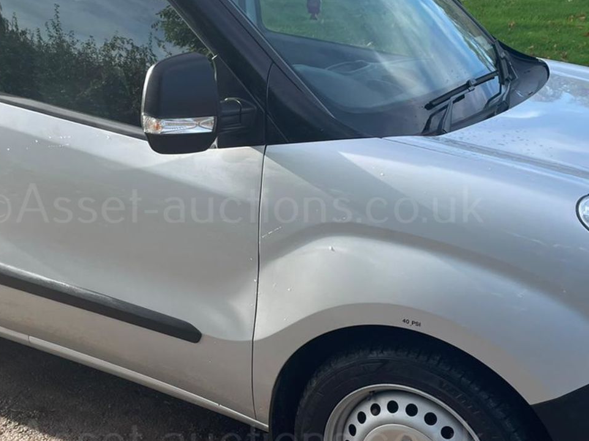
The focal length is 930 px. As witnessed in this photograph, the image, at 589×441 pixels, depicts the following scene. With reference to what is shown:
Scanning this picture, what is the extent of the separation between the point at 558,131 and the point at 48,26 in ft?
5.50

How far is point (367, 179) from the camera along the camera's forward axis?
2.57 meters

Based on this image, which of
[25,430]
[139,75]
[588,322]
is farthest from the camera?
[25,430]

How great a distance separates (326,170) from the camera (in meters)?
2.62

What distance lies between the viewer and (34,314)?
10.8 ft

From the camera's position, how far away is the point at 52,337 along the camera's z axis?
3319 mm

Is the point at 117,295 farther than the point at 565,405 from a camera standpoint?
Yes

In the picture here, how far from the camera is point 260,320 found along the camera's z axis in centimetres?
278

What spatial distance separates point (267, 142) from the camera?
2682 millimetres

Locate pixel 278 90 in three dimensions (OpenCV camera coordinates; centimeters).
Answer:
(-5, -38, 268)

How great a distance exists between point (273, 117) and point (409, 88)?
21.7 inches

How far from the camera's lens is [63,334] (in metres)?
3.27

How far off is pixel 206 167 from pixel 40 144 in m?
0.62

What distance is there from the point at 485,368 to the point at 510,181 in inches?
19.9

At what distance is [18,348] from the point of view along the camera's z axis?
13.6ft

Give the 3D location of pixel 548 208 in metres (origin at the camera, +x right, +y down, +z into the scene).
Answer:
(0.65, -0.03, 2.42)

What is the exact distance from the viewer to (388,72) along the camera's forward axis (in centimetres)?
305

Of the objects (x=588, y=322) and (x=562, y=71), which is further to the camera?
(x=562, y=71)

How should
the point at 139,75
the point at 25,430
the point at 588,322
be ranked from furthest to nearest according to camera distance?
1. the point at 25,430
2. the point at 139,75
3. the point at 588,322

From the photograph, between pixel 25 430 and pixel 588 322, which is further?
pixel 25 430

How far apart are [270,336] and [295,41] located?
91cm

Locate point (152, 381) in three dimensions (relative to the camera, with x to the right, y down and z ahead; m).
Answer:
(-0.49, 0.55, 3.18)

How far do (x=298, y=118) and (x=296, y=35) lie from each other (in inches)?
17.2
